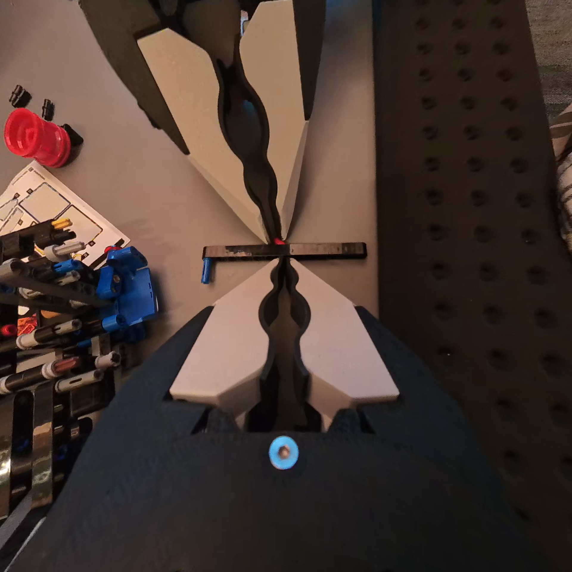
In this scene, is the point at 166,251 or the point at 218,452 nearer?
the point at 218,452

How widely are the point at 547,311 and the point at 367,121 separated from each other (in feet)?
0.516

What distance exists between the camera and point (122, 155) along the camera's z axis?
0.590ft

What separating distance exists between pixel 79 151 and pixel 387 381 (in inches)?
10.02

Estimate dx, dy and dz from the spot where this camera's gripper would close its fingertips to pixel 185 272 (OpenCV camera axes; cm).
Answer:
(-6.6, 0.7, 0.6)

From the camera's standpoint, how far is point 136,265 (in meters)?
0.144

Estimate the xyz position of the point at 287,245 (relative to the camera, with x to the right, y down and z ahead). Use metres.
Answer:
(0.001, -0.026, 0.153)

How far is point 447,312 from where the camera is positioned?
122mm

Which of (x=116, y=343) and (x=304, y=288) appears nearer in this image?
(x=304, y=288)

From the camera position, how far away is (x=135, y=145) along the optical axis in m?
0.181

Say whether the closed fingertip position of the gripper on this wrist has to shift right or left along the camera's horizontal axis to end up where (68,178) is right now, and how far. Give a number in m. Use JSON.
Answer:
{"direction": "left", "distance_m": 0.162}

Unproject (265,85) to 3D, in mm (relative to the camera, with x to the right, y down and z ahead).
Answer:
(-9, -89, 107)

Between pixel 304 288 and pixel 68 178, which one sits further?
pixel 68 178

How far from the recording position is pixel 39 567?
0.039 meters

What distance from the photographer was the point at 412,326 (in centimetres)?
12.5

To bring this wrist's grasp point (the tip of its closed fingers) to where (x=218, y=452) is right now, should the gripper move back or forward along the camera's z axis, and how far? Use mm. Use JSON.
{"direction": "back", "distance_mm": 103}

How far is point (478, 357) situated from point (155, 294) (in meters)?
0.177

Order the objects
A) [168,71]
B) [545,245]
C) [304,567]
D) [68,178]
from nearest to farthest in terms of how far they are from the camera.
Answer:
[304,567]
[168,71]
[545,245]
[68,178]

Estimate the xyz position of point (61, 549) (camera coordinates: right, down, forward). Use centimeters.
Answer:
(-3.6, 4.2, 3.8)

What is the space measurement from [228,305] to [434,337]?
0.102 m

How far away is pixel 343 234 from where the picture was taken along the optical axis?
156 mm

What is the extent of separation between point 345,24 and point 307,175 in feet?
0.455

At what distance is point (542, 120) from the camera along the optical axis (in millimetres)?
141

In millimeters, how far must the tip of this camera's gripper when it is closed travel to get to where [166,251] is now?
81

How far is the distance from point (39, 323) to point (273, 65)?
0.189m

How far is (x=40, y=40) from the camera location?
0.210 m

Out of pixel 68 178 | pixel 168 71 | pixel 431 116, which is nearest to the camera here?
pixel 168 71
